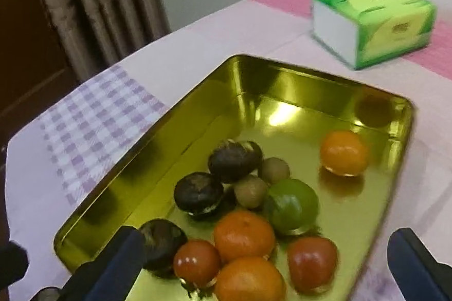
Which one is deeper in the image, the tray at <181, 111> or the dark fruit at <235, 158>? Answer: The tray is further.
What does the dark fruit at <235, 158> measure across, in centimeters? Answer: Around 4.0 centimeters across.
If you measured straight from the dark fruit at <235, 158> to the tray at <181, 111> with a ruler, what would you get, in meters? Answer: 0.070 meters or so.
